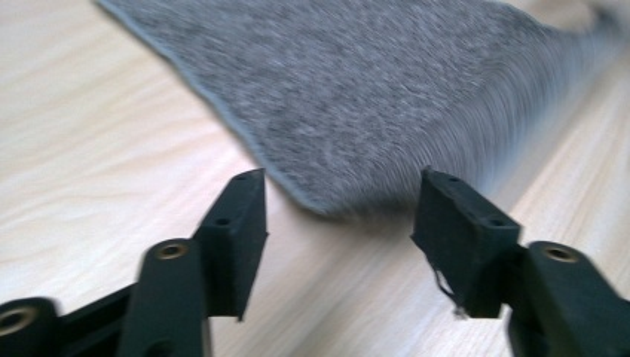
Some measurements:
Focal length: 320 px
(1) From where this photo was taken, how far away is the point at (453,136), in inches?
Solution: 7.2 inches.
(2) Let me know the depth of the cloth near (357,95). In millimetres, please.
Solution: 207 millimetres.
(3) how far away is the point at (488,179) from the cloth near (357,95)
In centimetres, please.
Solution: 9.2 centimetres.
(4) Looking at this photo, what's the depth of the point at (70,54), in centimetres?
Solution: 20.0 centimetres.
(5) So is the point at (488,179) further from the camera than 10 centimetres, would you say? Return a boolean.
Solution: True
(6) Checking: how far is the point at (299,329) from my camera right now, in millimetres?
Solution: 130 millimetres.
